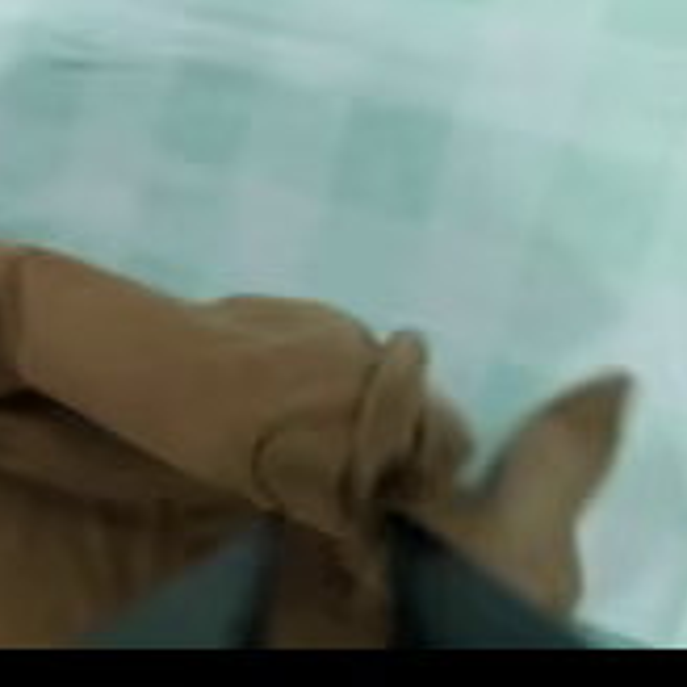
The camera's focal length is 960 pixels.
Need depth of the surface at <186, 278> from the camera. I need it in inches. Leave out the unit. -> 15.4
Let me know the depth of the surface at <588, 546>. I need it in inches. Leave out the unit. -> 13.2
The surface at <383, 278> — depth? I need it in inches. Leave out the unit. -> 14.4
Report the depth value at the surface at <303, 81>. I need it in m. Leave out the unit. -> 0.380
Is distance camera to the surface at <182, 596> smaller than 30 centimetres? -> yes
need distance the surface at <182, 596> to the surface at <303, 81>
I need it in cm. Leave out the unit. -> 27.3
